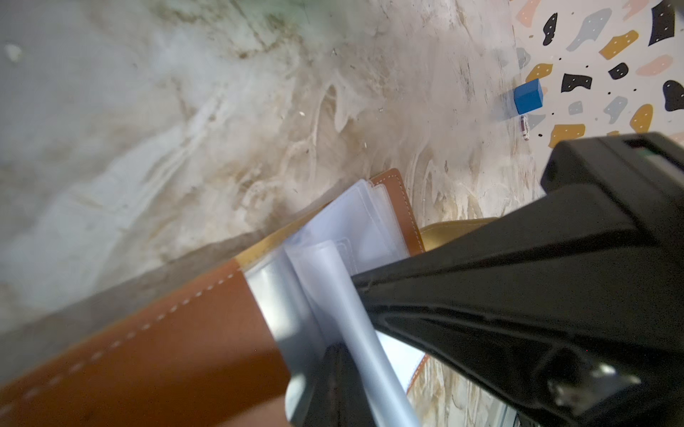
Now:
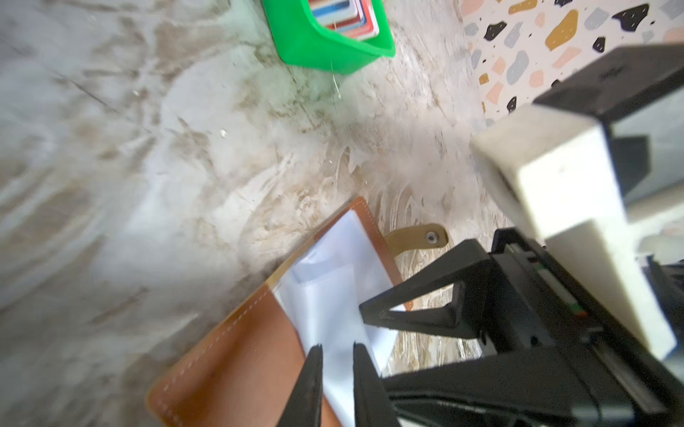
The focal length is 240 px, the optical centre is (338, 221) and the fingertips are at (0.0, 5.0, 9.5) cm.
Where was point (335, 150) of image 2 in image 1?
[309, 92]
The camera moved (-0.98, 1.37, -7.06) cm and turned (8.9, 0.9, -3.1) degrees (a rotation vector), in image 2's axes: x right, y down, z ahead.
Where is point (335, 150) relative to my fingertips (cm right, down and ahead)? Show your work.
In image 1: (309, 92)
Lens distortion: small
Corrected for the turn = (309, 92) rotated by (-8.9, -0.9, 3.1) degrees = (313, 135)
Parallax in x = 313 - 335 = -22 px
Pixels from centre = 313 - 338 = -25 px
Depth = (focal length · move right - pixels from centre · move ahead) / parallax = (240 · (-0.98) - (-25) · (-7.06)) / (-22) = (-235.2 - 176.5) / (-22) = -411.7 / (-22) = 18.7 cm
Right of the camera ≈ -0.2 cm
Down from the camera ≈ -5.2 cm
Offset = (right, down, depth) - fingertips = (-0.2, -5.2, 18.7) - (0.0, 5.0, 9.5) = (-0.2, -10.2, 9.2) cm
Is that point where the fingertips would close? no
